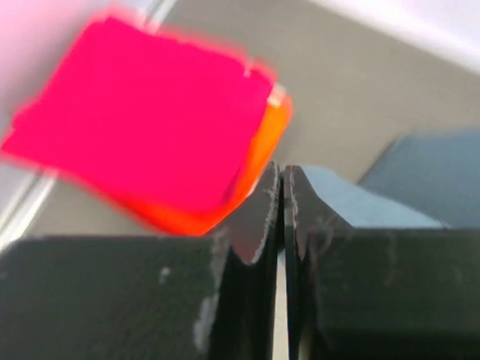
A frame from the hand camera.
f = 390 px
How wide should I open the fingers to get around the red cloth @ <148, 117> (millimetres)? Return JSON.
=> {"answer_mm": 236}
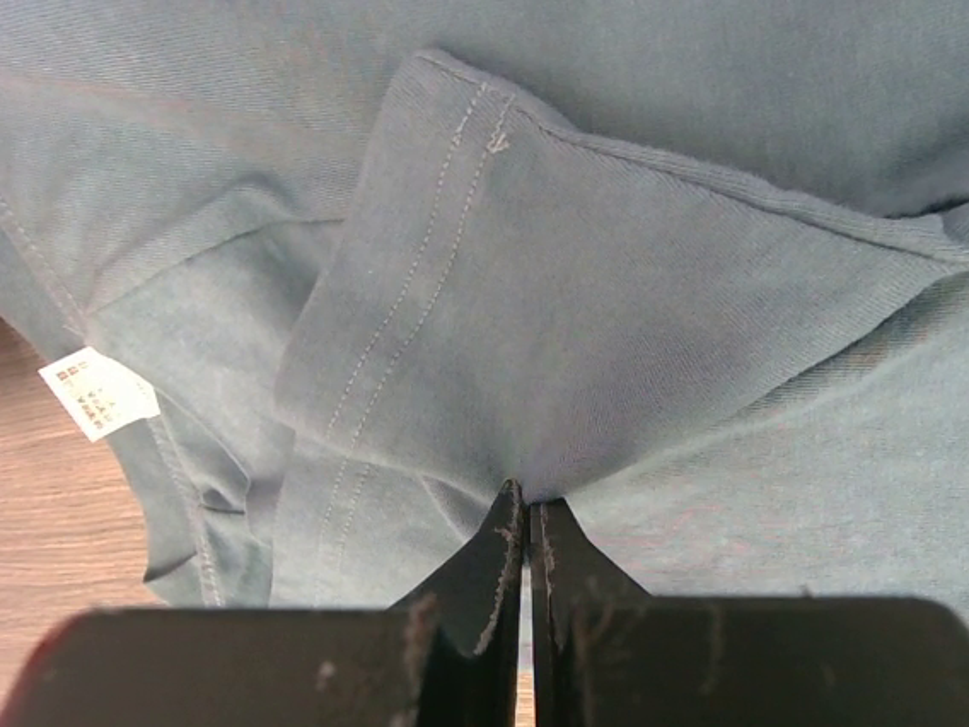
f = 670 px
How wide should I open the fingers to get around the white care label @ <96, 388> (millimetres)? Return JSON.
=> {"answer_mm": 21}
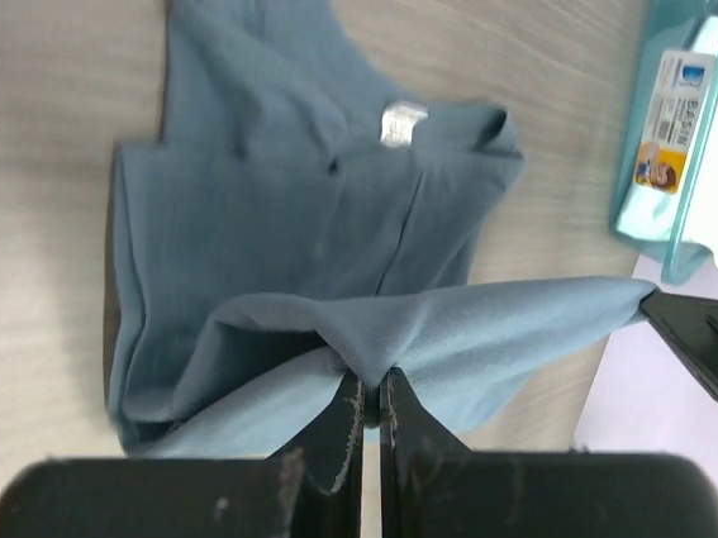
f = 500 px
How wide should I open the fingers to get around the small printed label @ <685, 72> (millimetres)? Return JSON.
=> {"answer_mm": 45}
